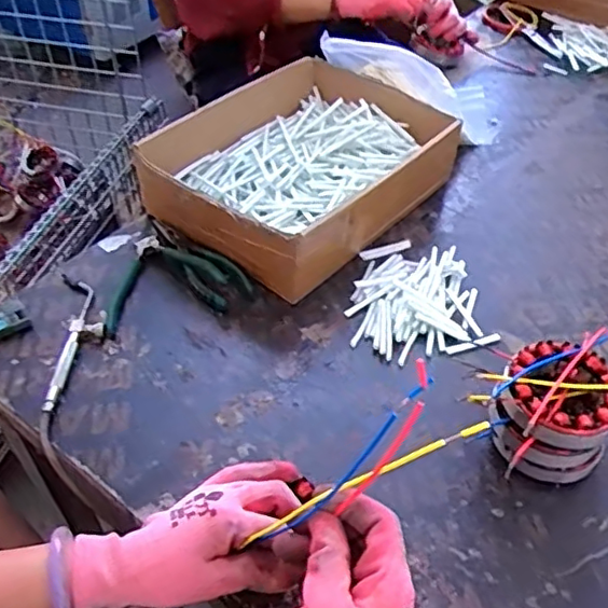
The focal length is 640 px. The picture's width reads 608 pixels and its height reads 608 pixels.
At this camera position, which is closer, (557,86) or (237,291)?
(237,291)

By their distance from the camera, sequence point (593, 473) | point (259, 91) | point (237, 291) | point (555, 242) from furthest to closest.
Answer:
point (259, 91) → point (555, 242) → point (237, 291) → point (593, 473)

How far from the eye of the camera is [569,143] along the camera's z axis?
904 millimetres

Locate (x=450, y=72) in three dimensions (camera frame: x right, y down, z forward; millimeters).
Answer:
(235, -373, 1034)

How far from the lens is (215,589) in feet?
1.358

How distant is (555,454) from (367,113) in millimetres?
514

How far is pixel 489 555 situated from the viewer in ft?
1.592

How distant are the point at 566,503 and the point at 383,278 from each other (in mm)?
283

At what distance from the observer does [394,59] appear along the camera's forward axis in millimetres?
827

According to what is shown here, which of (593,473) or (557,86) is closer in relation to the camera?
(593,473)

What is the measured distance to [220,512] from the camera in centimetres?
41.8

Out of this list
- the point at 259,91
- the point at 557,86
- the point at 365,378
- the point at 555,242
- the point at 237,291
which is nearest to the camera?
the point at 365,378

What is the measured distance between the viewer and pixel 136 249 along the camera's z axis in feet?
2.345

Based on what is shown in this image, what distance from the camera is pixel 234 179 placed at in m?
0.776

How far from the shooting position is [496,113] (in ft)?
3.066

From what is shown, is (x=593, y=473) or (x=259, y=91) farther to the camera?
(x=259, y=91)

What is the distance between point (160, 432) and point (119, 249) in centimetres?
25.5

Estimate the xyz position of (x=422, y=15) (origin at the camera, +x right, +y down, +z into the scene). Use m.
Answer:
(0.188, -0.459, 1.021)

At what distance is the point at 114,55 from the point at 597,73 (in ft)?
3.322

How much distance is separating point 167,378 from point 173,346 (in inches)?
1.51

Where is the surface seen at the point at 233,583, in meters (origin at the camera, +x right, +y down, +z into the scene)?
(-0.046, 0.181, 0.415)

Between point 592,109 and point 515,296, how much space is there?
45.8cm

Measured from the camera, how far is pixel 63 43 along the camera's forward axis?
1453 mm
